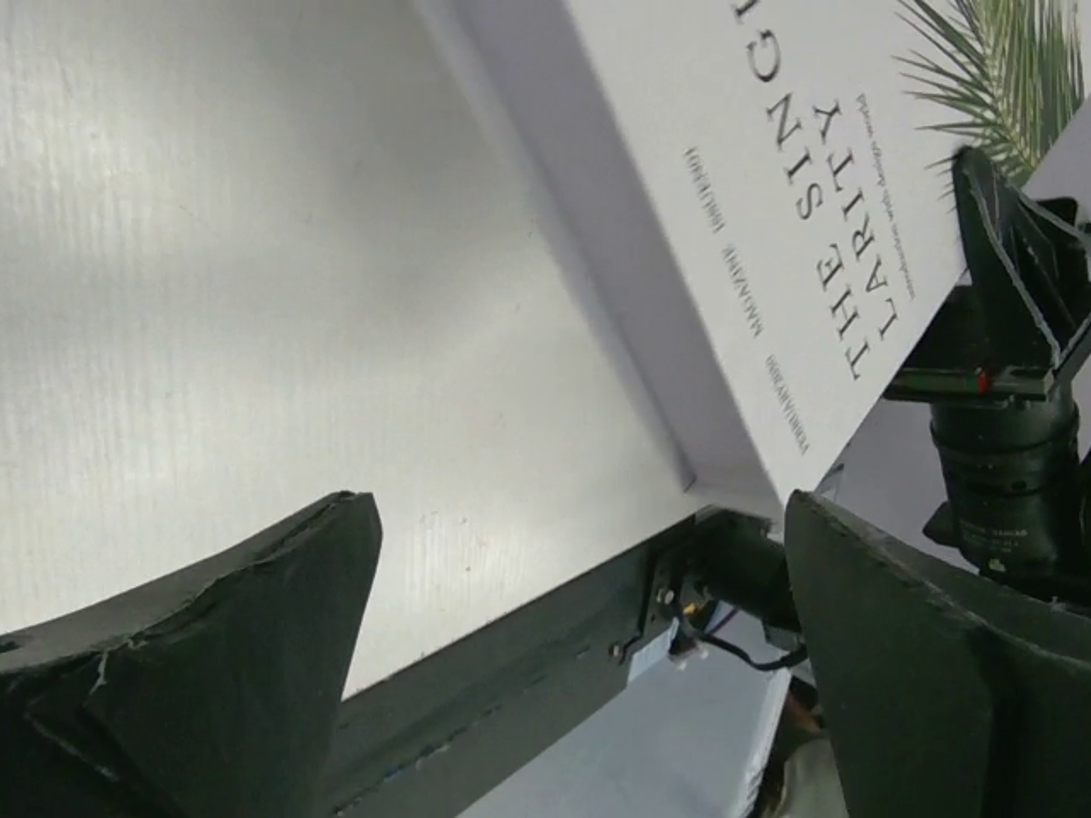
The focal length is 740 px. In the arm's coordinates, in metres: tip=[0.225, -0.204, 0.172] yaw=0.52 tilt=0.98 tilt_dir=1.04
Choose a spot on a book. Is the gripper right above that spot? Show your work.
Book: at (732, 135)
Going straight down, the gripper lands at: (207, 349)
Offset right in the picture: about 0.058 m
Offset up in the picture: about 0.067 m
Picture right, in the arm's axes = (cos(yaw), sin(yaw)) = (cos(0.52), sin(0.52)) = (0.868, 0.497)
Picture up, in the arm's axes = (-sin(yaw), cos(yaw)) = (-0.497, 0.868)
Move = offset right * picture right + offset up * picture up = 0.058 * (0.868, 0.497) + 0.067 * (-0.497, 0.868) = (0.017, 0.087) m
Target = tip + move = (0.225, -0.204) + (0.017, 0.087) = (0.242, -0.117) m
Distance to move = sqrt(0.017^2 + 0.087^2) = 0.089 m
Lined up (within 0.02 m)? 0.089 >= 0.02, so no
